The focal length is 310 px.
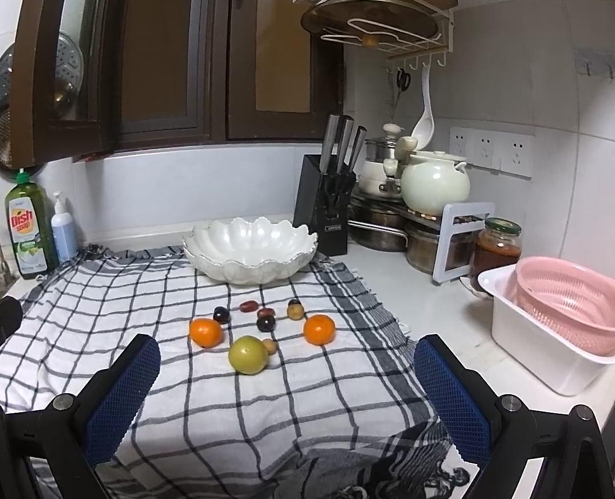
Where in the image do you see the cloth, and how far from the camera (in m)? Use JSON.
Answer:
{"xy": [162, 300], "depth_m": 0.509}

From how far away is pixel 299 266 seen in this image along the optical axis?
1.912 ft

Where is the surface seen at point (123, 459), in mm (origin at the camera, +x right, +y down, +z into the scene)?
(-185, 219, 222)

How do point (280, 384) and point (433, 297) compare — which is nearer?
point (280, 384)

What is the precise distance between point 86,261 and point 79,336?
31.4cm

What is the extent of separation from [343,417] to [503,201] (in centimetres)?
59.1

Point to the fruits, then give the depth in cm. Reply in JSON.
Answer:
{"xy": [248, 354], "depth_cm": 34.8}

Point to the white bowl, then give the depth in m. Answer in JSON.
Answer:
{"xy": [250, 244], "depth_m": 0.740}

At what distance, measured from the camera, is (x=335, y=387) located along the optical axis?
0.345m

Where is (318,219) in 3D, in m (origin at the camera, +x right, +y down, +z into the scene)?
(0.025, -0.067, 0.703)

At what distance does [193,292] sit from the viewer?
21.53 inches

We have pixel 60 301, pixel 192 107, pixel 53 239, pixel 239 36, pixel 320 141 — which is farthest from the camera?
pixel 320 141

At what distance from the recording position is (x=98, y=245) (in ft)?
2.128

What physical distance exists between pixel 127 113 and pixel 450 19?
2.900 ft

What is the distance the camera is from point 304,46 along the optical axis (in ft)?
2.601

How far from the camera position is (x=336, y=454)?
0.249 m

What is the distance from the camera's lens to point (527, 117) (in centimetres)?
49.8

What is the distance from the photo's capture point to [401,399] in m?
0.323

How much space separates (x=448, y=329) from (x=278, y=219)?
53.9cm

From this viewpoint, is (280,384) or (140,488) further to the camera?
(280,384)
